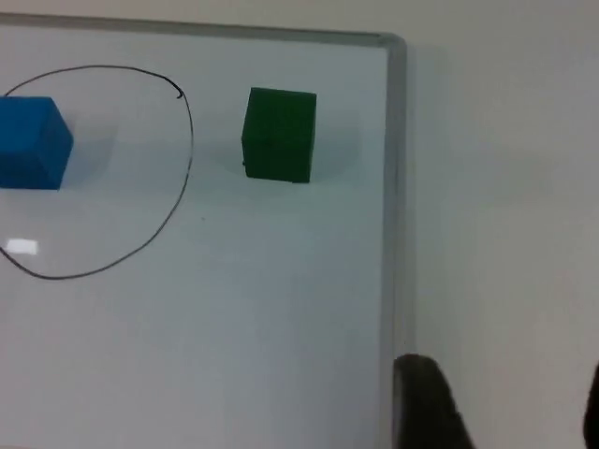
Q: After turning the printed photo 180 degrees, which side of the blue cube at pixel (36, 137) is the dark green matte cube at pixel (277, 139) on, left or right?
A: Left.
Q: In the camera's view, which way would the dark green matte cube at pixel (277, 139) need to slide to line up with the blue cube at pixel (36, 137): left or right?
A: Left.
